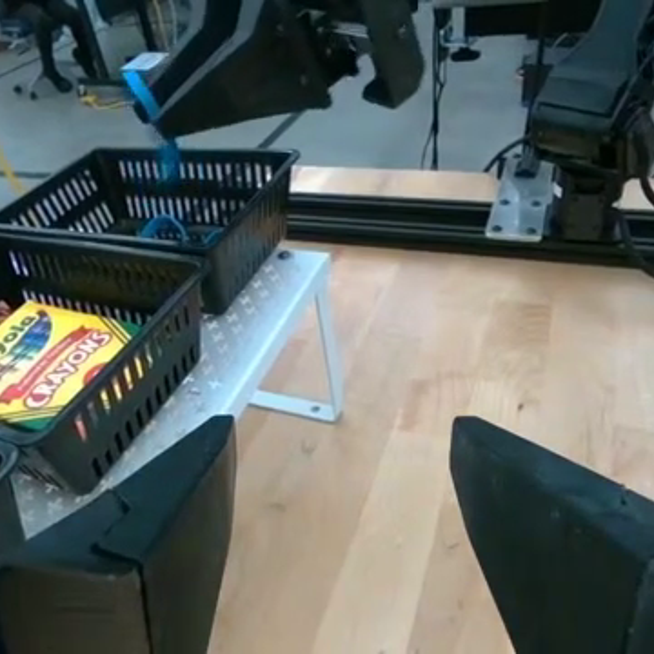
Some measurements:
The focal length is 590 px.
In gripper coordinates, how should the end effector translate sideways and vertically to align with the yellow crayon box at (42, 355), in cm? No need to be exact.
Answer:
13 to the left and 5 down
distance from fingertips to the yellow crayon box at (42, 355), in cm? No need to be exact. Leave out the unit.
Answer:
21
